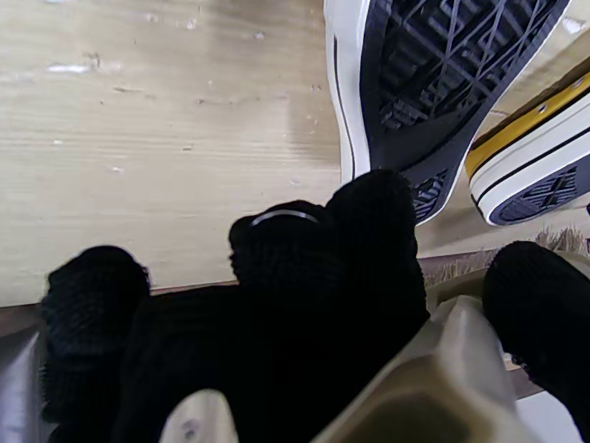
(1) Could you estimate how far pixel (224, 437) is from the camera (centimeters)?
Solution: roughly 6.4 cm
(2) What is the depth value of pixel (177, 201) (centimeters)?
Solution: roughly 27.8 cm
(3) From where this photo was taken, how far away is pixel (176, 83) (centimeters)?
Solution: roughly 18.3 cm
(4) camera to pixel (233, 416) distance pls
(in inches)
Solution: roughly 2.7 in
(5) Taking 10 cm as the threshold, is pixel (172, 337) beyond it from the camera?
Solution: no
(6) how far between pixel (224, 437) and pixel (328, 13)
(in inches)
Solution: roughly 4.5 in
